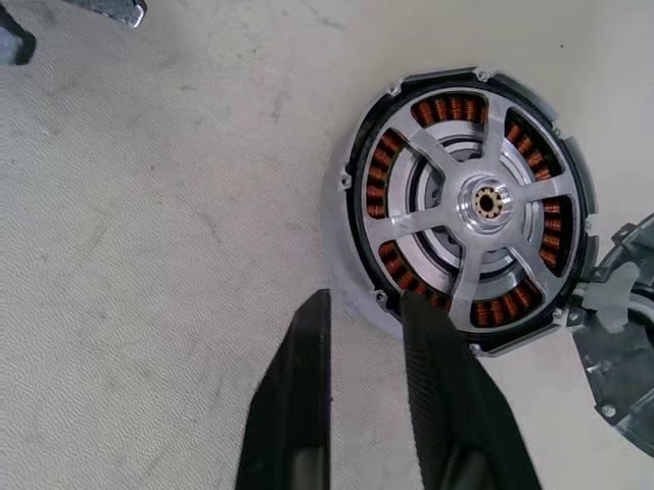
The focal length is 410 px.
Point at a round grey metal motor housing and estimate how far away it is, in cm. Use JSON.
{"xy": [457, 198], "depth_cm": 11.8}
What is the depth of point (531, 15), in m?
0.175
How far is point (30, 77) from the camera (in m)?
0.113
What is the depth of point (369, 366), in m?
0.129
